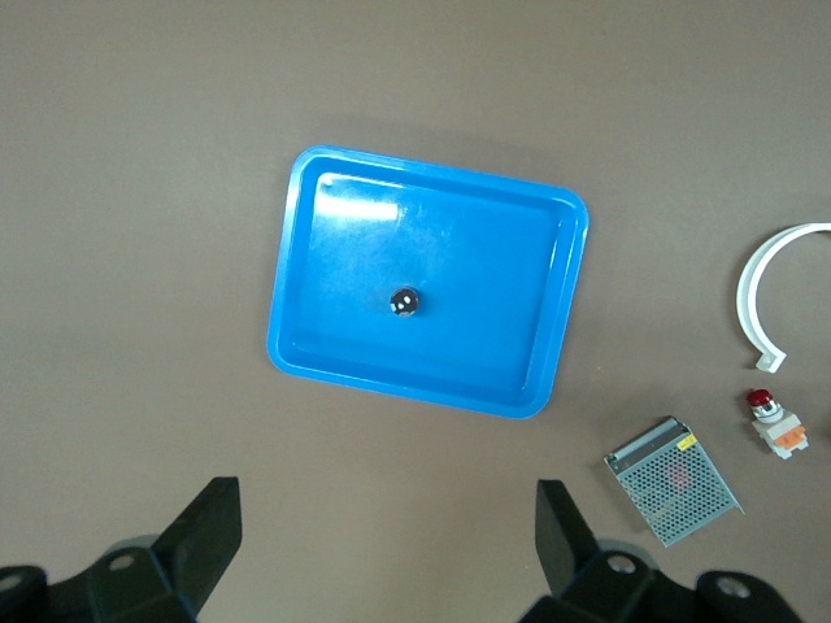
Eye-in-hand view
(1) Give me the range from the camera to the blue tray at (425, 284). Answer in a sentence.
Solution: Looking through the camera, the blue tray at (425, 284) is about 60 centimetres away.
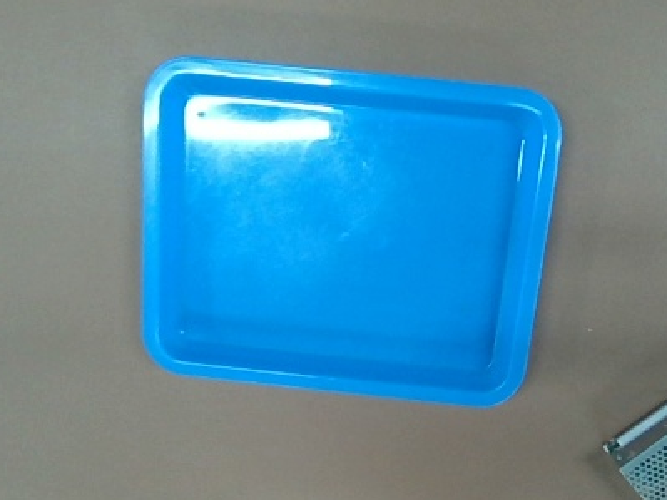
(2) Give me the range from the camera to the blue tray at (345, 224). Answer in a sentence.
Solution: Looking through the camera, the blue tray at (345, 224) is about 56 centimetres away.
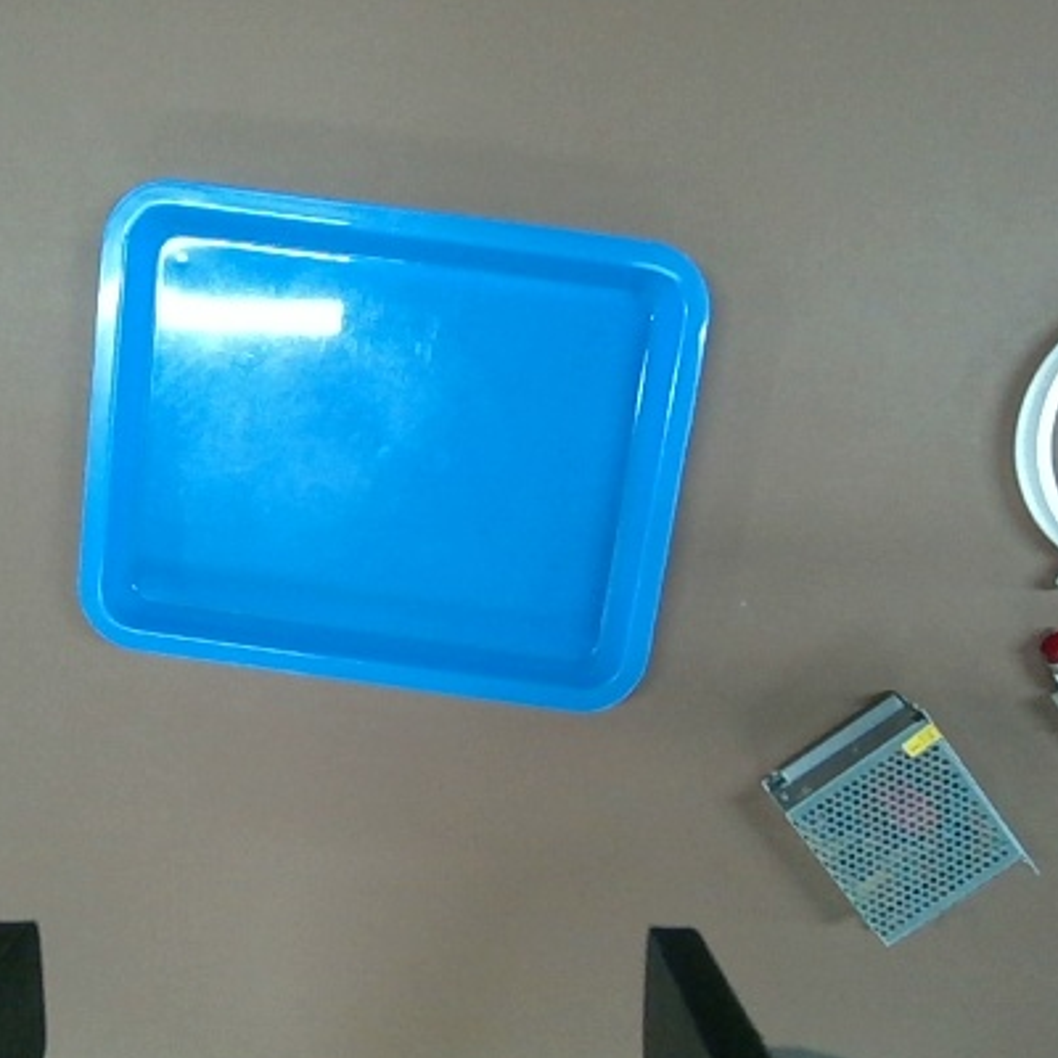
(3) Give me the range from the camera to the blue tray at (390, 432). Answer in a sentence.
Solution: Looking through the camera, the blue tray at (390, 432) is about 60 centimetres away.
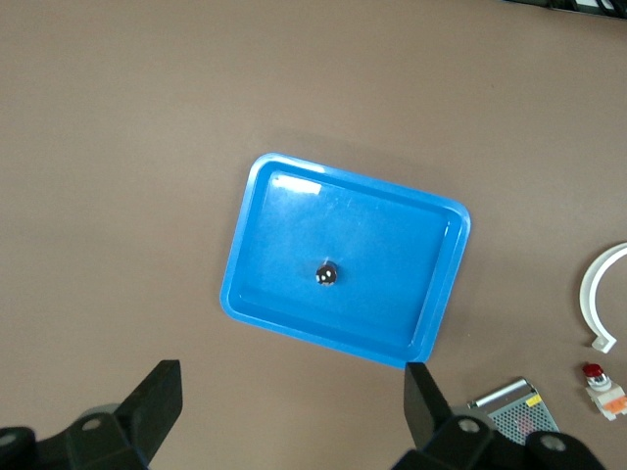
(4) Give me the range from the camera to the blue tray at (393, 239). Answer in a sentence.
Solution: Looking through the camera, the blue tray at (393, 239) is about 59 centimetres away.
